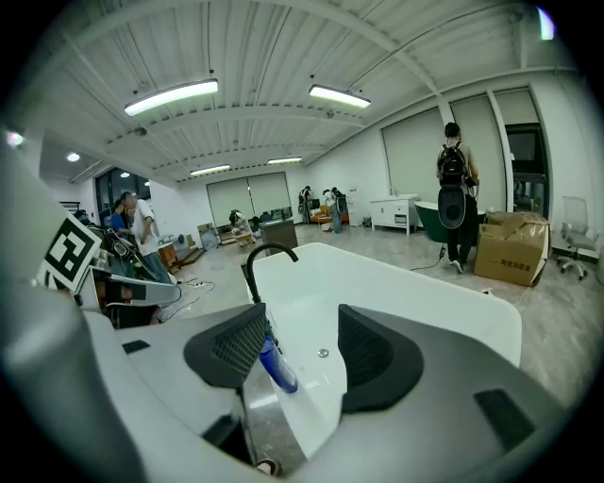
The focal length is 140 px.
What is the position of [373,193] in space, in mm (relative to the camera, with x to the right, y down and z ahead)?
(1961, -1256, 3630)

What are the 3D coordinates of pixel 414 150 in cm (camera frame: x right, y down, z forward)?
(244.3, -193.4, 232.6)

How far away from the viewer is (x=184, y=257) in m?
3.556

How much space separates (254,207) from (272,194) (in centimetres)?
91.8

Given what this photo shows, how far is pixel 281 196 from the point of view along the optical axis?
19.523ft

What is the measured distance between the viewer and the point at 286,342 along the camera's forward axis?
0.851 m

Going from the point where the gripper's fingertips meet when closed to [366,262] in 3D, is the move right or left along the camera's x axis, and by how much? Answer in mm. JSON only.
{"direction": "right", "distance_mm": 388}

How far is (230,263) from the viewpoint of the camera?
295.5 centimetres

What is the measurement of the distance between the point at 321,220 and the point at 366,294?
3945 mm

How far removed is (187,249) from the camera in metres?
4.376

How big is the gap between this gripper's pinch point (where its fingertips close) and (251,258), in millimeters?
441

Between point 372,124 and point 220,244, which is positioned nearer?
point 372,124

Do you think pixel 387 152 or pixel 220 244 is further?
pixel 220 244

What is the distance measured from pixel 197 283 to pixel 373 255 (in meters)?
3.062

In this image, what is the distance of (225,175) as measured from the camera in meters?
4.984

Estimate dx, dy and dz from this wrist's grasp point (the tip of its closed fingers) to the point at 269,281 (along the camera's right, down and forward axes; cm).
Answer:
(-26.8, 29.9, 101.8)

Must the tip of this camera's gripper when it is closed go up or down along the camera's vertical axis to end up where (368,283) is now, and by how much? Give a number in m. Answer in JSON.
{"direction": "down", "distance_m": 0.211}

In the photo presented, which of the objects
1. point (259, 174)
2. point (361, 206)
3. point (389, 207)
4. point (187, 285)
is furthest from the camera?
point (259, 174)

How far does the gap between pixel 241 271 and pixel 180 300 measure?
113.4cm

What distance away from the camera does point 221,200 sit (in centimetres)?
511.9

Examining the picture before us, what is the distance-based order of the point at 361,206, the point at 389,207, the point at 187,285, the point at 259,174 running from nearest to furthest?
the point at 187,285 < the point at 389,207 < the point at 361,206 < the point at 259,174

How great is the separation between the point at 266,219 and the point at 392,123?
5364 mm

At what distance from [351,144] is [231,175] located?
4.555 meters

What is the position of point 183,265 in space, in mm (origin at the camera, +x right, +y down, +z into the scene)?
(-3365, 755, 3285)

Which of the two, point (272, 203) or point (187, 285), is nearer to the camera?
point (187, 285)

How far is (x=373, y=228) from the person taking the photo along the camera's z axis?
3.439 metres

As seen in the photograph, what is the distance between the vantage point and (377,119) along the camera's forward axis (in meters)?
2.527
